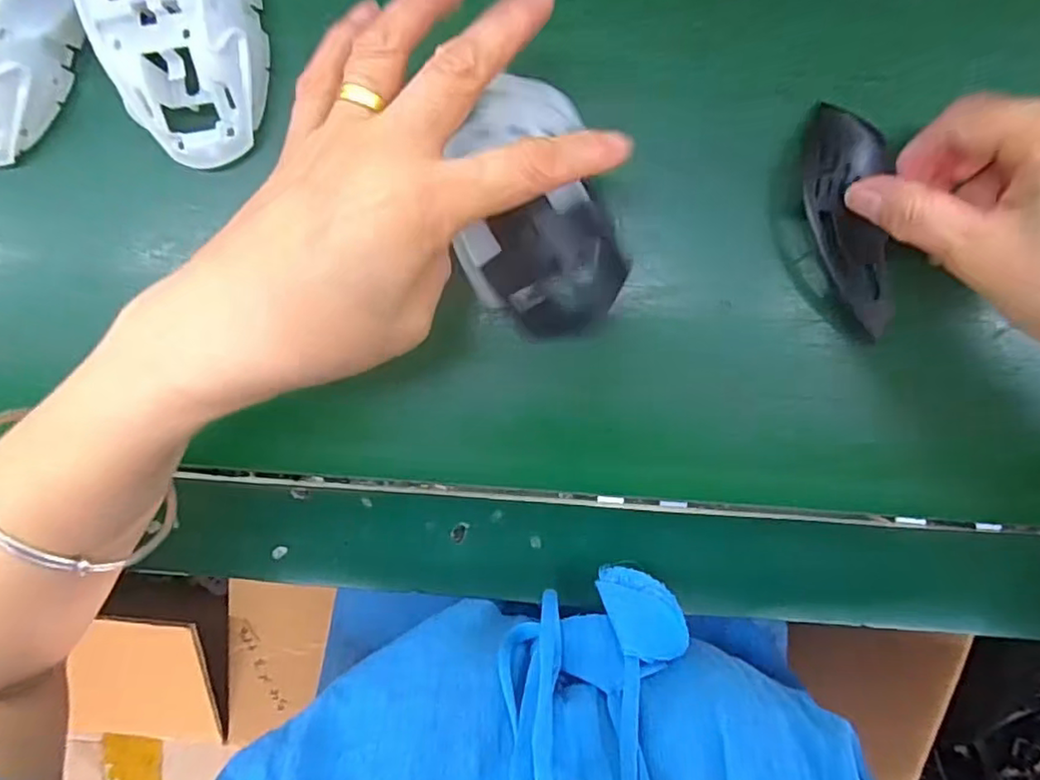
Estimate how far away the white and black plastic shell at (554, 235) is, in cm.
25.4
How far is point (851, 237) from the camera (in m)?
0.256
